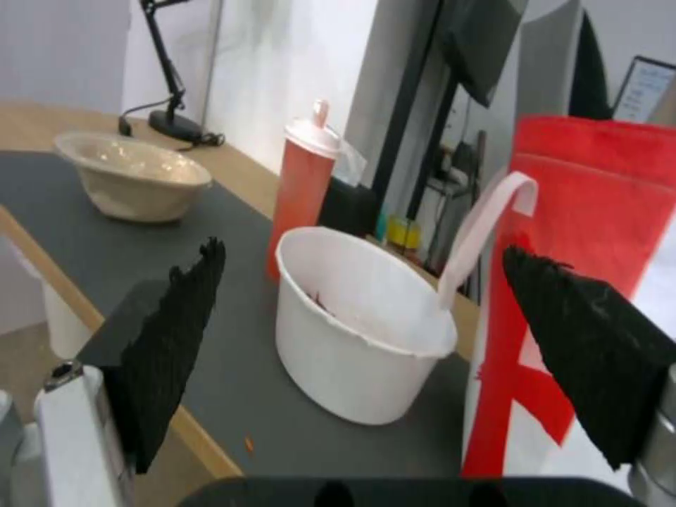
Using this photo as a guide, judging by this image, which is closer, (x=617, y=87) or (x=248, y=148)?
(x=248, y=148)

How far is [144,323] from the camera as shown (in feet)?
0.267

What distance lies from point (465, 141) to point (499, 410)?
2.527 m

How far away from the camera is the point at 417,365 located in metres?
0.345

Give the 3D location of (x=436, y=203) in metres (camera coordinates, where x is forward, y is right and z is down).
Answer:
(1.815, 0.526, -0.197)

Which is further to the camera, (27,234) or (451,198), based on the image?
(451,198)

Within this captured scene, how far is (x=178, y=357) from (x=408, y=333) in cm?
41.0

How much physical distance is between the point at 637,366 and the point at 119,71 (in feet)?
5.122

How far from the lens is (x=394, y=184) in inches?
53.98

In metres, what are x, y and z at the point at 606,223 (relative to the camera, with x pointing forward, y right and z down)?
(0.213, 0.169, -0.014)

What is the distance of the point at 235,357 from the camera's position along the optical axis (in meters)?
0.404

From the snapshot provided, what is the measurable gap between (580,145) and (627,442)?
0.202 meters

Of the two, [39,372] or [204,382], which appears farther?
[39,372]

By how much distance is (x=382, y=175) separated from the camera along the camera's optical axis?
3.341ft

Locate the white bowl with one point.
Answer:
(360, 330)

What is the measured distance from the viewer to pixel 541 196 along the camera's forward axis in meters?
0.258

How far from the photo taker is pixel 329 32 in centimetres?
92.0

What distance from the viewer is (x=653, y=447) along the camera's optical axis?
0.073 meters
